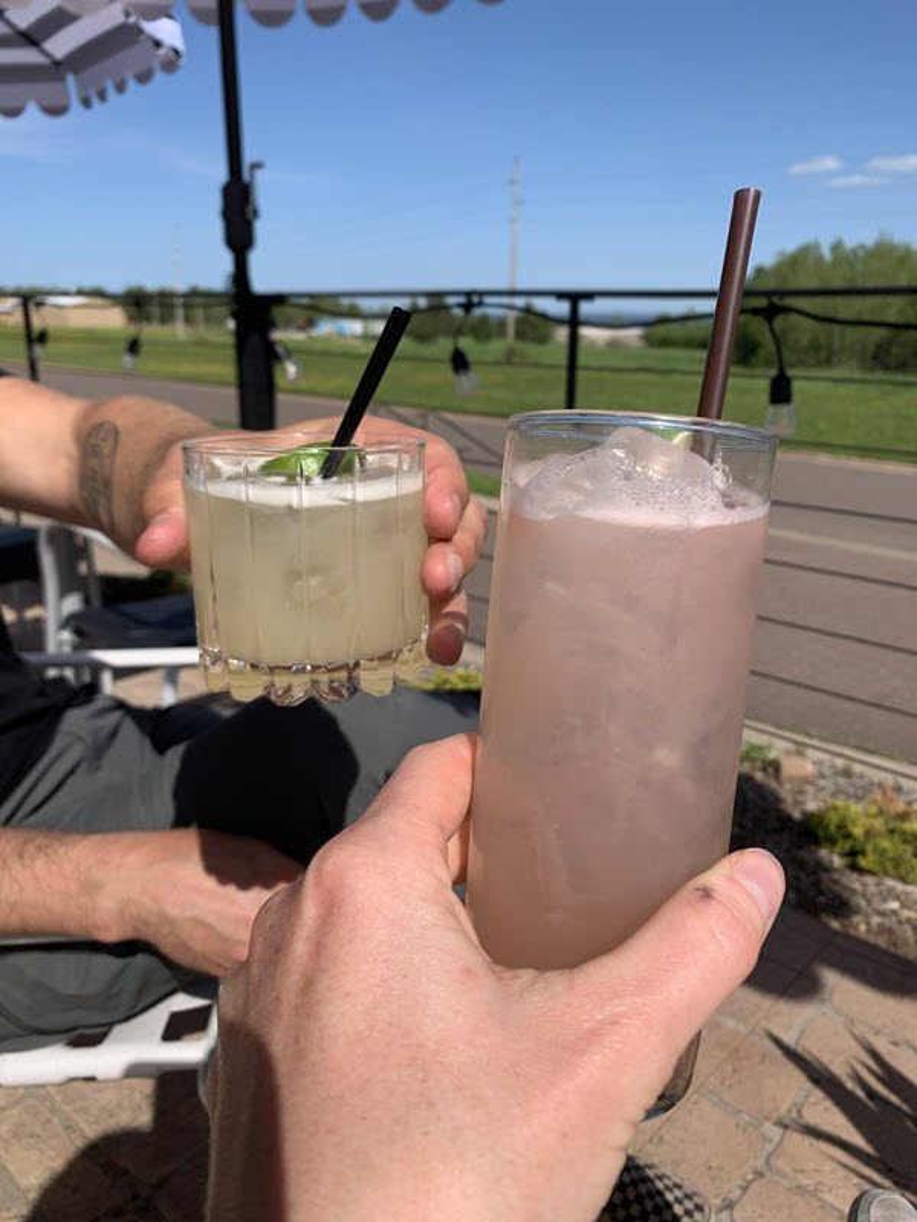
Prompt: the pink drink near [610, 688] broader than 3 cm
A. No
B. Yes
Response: B. Yes

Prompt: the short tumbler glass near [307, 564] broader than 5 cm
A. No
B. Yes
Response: B. Yes

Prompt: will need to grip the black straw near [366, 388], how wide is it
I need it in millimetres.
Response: 6 mm

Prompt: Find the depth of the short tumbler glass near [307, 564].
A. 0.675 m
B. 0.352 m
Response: B. 0.352 m

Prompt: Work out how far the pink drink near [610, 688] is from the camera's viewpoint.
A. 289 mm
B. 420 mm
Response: A. 289 mm

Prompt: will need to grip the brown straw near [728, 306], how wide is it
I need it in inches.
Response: 0.2 in

